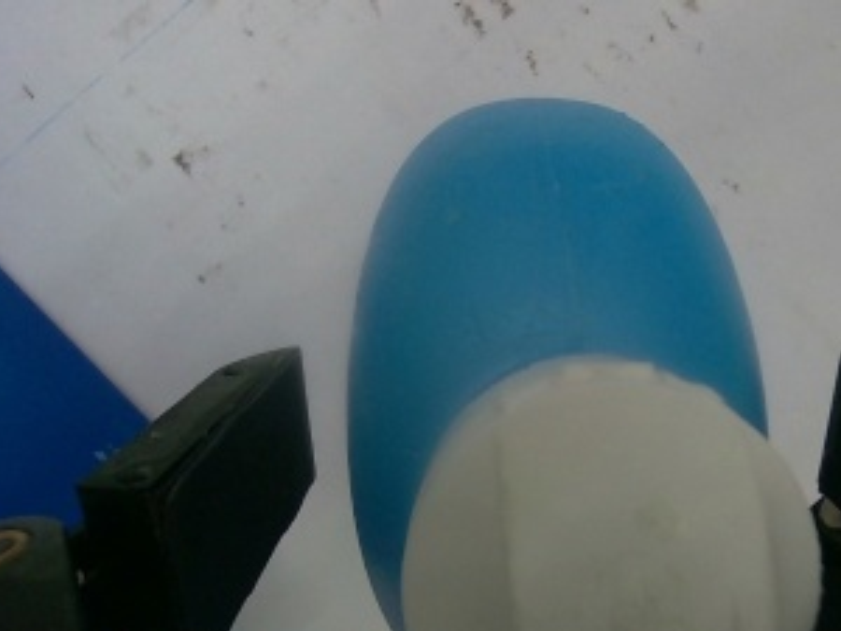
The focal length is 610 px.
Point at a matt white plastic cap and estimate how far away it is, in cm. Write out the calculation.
Pixel: (615, 545)
Endpoints: (413, 516), (808, 516)
Size in the image = 808 - 413 = 395 px
Real size ≈ 2.6 cm
Distance = focal length * real size / size in the image = 610 * 2.6 / 395 = 4.0 cm
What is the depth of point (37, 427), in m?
0.178
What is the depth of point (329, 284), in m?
0.227
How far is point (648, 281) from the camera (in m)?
0.068
